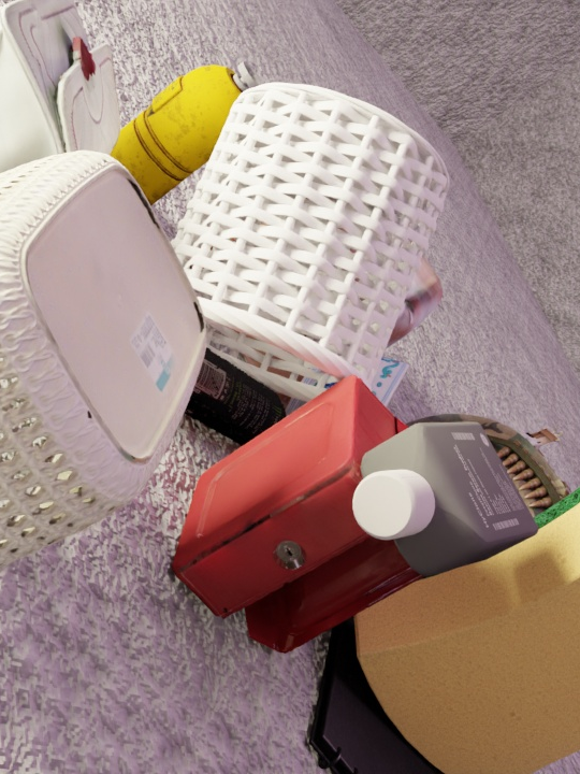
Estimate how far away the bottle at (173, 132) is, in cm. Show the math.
Edges: (130, 173), (250, 71)
Physical size ≈ 13.8 cm
Size in the image = sqrt((250 - 130)^2 + (173 - 71)^2) = 157 px
Focal length ≈ 990 px
Depth = focal length * physical size / size in the image = 990 * 13.8 / 157 = 87.0 cm
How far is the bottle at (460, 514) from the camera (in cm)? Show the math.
Edges: (411, 425), (479, 561)
Physical size ≈ 9.0 cm
Size in the image = sqrt((479 - 411)^2 + (561 - 425)^2) = 152 px
Depth = focal length * physical size / size in the image = 990 * 9.0 / 152 = 58.6 cm
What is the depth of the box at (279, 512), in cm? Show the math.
Edges: (177, 577), (405, 426)
Physical size ≈ 18.8 cm
Size in the image = sqrt((405 - 177)^2 + (577 - 426)^2) = 273 px
Depth = focal length * physical size / size in the image = 990 * 18.8 / 273 = 68.2 cm
